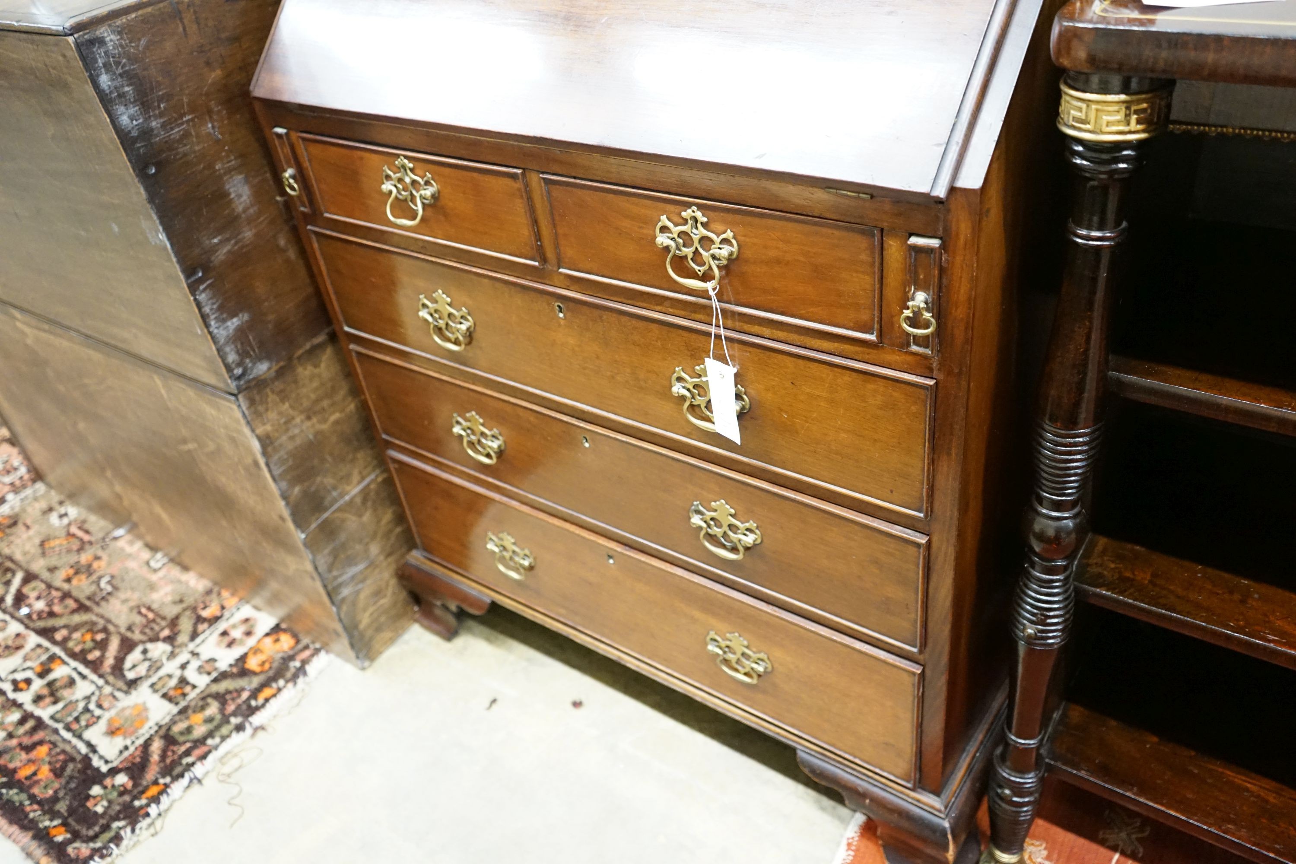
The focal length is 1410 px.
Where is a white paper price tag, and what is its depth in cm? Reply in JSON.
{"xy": [722, 399], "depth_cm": 149.6}
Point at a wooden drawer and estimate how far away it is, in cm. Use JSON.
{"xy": [642, 367], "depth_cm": 157.2}
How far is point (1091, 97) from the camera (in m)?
1.200
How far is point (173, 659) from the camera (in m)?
2.296
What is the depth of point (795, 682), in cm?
172.5
